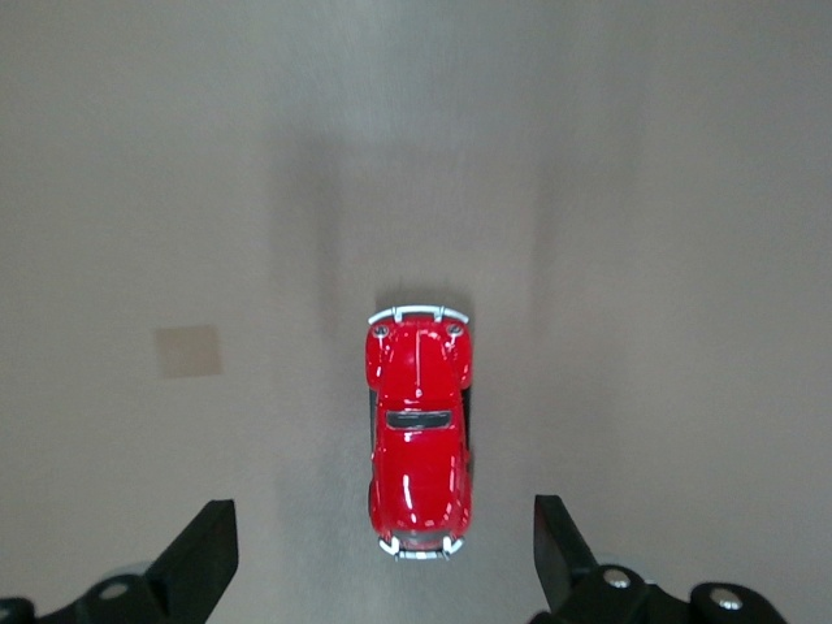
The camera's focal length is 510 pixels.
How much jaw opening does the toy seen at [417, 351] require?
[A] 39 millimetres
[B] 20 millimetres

A

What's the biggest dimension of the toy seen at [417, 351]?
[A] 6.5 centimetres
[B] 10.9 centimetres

B

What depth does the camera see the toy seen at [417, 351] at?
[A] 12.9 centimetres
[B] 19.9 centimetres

B

